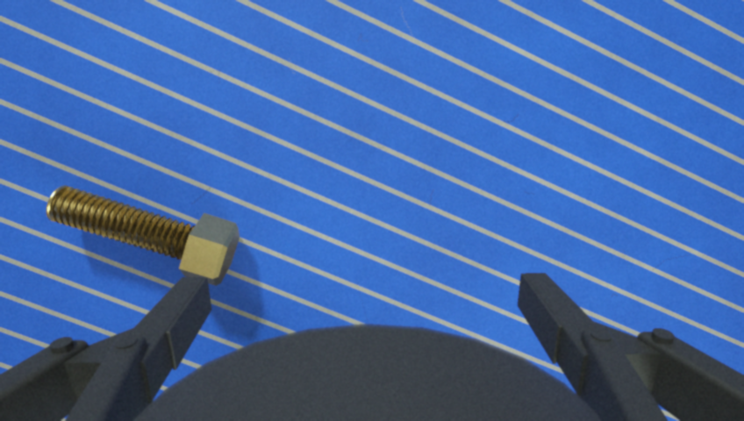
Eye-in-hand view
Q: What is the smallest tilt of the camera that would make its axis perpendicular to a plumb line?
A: about 81°
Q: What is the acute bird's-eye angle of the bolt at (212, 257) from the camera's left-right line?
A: about 19°
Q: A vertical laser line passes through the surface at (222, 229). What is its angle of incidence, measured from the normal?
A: about 60°
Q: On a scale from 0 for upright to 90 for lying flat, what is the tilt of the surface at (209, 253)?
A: about 90°
